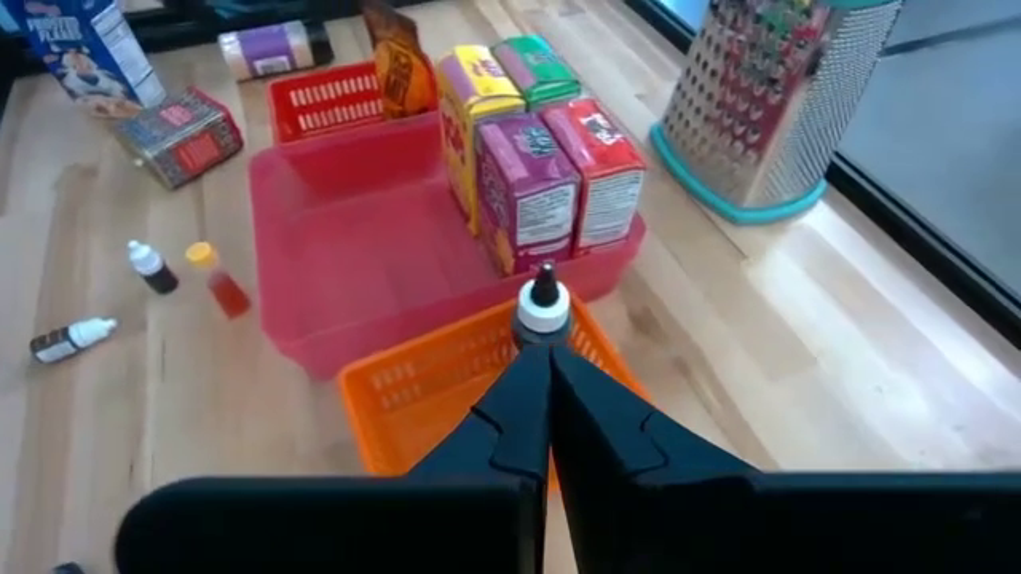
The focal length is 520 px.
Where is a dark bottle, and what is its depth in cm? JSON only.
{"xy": [147, 260], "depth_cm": 37.4}
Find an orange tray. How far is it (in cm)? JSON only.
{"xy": [412, 388], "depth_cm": 33.1}
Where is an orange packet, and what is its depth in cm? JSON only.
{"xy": [406, 74], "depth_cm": 45.5}
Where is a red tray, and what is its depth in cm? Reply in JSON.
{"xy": [377, 271], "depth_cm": 41.3}
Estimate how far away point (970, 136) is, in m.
1.816
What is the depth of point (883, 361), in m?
0.365
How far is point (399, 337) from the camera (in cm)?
33.3
